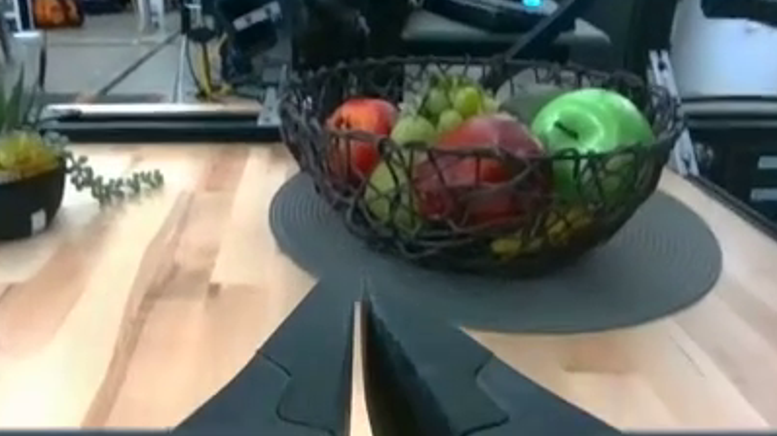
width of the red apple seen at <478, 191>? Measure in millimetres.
That'd be about 84 millimetres.
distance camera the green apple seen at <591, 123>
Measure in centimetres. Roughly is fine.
44 centimetres.
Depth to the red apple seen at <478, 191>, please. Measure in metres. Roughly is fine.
Roughly 0.42 metres from the viewpoint.
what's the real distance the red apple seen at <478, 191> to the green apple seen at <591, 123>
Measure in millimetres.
Looks like 101 millimetres.
